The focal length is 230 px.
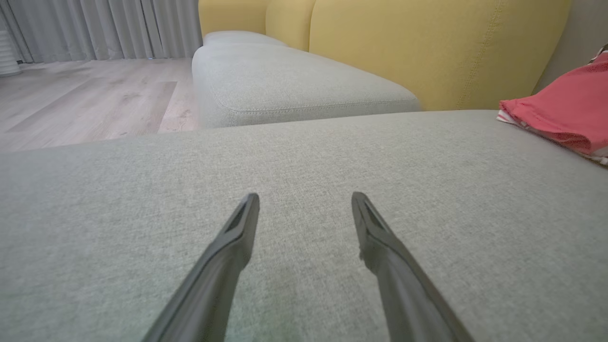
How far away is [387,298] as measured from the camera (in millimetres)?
70

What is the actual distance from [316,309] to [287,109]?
0.427m

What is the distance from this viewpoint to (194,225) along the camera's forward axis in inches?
5.05

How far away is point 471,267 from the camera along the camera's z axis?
0.115 m

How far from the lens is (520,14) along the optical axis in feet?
1.557

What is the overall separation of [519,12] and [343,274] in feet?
2.345

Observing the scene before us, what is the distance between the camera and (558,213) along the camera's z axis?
0.154 meters

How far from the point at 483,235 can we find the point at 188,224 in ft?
0.558

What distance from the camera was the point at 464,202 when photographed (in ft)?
0.515

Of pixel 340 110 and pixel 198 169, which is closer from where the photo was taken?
pixel 198 169

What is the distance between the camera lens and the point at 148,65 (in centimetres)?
241.7

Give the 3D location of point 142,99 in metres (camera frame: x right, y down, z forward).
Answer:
(-1.044, -0.529, 1.466)

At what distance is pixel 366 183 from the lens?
16.9 cm

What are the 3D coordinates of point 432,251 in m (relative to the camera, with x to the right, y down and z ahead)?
(0.068, 0.038, 0.122)

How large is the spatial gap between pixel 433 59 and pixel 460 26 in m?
0.093

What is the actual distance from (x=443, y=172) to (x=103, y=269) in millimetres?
229

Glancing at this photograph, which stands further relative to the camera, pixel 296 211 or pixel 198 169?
pixel 198 169

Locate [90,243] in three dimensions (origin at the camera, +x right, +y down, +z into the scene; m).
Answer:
(-0.110, 0.032, 0.115)

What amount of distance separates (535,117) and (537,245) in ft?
0.923

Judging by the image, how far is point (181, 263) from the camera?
0.357 feet

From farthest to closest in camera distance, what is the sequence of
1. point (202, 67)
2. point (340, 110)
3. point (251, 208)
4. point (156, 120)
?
1. point (156, 120)
2. point (202, 67)
3. point (340, 110)
4. point (251, 208)

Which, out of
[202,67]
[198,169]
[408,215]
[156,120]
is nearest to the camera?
[408,215]

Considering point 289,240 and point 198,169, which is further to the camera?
point 198,169
